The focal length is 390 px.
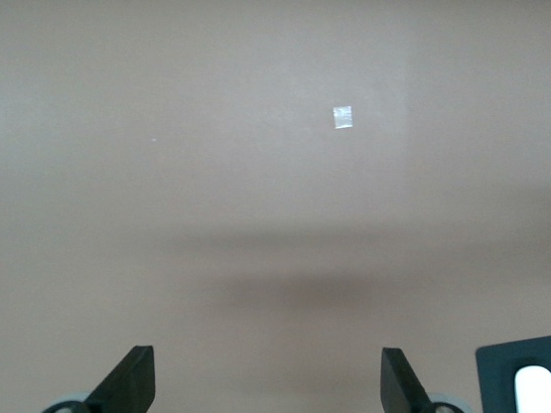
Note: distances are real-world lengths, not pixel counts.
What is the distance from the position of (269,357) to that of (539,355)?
1.373 feet

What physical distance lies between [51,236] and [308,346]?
1.426ft

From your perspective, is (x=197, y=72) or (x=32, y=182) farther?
(x=32, y=182)

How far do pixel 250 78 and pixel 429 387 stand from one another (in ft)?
1.789

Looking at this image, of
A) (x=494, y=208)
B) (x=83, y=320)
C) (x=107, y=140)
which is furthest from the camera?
(x=83, y=320)

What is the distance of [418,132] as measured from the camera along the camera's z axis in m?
0.543

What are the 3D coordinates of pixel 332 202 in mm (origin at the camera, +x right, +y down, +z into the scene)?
(84, -7, 566)

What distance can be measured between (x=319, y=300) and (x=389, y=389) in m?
0.459

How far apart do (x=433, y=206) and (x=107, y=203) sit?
48.8 centimetres

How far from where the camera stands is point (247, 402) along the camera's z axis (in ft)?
2.020

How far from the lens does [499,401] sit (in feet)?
1.911

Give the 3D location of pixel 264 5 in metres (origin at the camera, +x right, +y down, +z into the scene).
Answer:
(-0.015, -0.281, 0.538)

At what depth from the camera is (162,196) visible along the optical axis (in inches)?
23.05

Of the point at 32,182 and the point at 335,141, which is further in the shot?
the point at 32,182

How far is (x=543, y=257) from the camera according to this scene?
0.550m

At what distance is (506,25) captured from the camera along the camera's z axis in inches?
20.24

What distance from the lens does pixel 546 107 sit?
0.523 metres

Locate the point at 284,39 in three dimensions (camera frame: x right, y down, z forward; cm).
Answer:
(1.3, -23.5, 54.2)

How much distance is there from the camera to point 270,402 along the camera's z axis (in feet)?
2.010

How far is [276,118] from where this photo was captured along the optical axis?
1.830ft

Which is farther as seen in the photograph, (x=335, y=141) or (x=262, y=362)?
(x=262, y=362)

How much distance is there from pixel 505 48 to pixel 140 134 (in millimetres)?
534

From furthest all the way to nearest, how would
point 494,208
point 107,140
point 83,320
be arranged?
point 83,320 → point 107,140 → point 494,208
